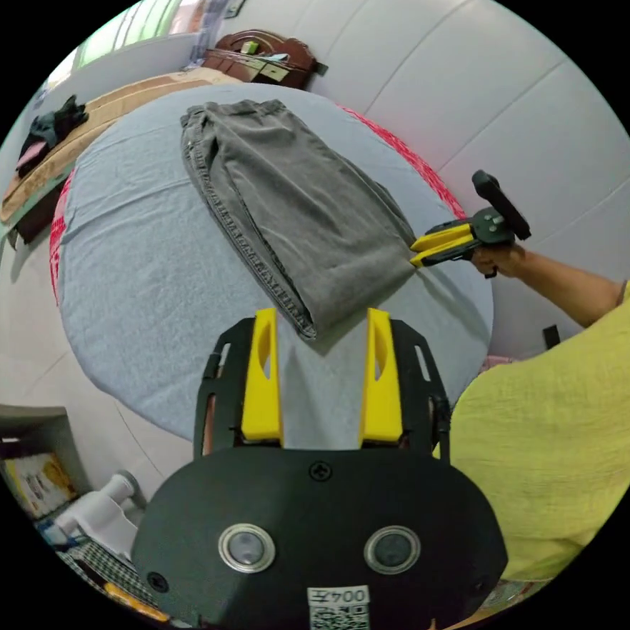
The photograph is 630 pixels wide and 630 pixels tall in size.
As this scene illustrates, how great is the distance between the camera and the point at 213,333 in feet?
0.852

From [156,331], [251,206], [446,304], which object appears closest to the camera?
[156,331]

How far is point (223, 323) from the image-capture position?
26.9cm

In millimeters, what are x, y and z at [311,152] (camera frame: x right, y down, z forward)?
(-12, -447, 449)

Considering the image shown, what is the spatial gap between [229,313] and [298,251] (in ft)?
0.490

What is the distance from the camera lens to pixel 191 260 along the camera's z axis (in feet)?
0.912

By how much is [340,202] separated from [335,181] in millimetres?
73

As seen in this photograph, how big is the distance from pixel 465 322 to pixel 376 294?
1.238 feet

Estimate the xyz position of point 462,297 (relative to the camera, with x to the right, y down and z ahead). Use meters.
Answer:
(0.486, -0.058, 0.555)

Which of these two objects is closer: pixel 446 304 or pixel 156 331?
pixel 156 331

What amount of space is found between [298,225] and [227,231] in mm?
135

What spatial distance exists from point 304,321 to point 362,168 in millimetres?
619

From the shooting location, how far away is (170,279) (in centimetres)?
25.6

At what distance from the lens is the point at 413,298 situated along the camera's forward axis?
1.445 feet

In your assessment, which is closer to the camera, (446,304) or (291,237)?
(291,237)

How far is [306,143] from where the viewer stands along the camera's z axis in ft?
1.472

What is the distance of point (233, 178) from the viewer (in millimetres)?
325

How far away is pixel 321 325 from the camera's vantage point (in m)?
0.283

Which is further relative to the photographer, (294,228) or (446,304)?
(446,304)

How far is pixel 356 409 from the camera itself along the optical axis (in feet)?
0.993

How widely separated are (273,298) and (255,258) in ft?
0.227

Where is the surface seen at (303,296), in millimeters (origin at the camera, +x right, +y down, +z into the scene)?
(-16, -25, 270)

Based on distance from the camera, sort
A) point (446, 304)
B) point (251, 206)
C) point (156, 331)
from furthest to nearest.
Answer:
point (446, 304), point (251, 206), point (156, 331)
